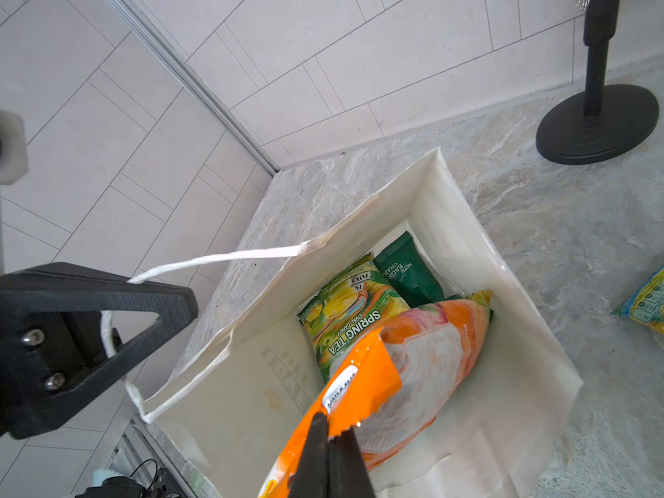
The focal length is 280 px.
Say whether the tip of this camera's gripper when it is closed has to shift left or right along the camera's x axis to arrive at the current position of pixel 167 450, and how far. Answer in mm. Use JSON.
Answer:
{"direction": "left", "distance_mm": 321}

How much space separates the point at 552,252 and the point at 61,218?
0.851m

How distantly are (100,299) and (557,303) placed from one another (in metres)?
0.392

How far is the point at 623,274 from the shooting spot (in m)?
0.279

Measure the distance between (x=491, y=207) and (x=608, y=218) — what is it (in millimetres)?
120

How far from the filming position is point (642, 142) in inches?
13.11

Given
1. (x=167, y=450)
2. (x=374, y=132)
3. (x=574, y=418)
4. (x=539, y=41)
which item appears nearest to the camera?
(x=574, y=418)

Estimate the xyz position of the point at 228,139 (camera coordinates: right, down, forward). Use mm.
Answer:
(-303, -294, 830)

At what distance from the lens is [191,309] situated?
0.150m

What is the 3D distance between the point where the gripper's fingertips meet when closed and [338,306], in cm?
25.1

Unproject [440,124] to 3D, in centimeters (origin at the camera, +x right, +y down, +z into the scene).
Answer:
(20.7, -21.9, 54.9)

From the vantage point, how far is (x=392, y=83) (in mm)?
558

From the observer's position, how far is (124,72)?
2.135 feet

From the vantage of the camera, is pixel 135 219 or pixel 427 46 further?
pixel 135 219

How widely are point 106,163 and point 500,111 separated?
795 mm

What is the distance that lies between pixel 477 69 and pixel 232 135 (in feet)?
2.107

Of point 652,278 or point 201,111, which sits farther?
point 201,111

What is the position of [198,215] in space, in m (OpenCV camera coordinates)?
(-0.368, -0.083, 0.772)

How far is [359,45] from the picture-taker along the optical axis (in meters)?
0.526

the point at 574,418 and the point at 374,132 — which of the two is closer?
the point at 574,418

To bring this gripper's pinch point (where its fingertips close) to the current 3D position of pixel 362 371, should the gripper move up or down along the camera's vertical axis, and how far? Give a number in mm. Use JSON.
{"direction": "up", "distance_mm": 20}

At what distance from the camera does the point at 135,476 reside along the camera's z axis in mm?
527

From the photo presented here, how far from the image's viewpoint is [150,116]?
2.259 feet

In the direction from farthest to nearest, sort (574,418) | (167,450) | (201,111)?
1. (201,111)
2. (167,450)
3. (574,418)

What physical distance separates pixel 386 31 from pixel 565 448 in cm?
57.6

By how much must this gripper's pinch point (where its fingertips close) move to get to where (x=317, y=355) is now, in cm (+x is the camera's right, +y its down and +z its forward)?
(-1.6, 6.6, 24.4)

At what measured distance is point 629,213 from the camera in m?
0.304
